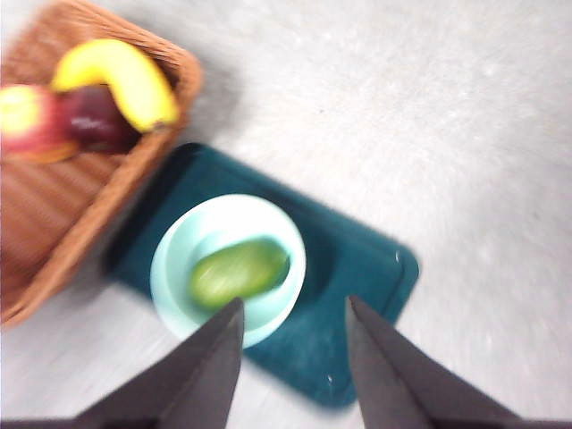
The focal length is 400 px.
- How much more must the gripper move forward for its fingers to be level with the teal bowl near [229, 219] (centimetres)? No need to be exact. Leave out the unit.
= 22
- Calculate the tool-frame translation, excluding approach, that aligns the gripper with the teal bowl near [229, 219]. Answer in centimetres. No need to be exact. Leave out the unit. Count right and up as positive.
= [-6, -6]
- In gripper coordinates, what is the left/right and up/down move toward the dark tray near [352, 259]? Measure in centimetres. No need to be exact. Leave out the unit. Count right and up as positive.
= [5, -10]
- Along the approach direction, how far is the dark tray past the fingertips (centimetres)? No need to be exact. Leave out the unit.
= 22
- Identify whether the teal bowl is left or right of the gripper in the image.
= left
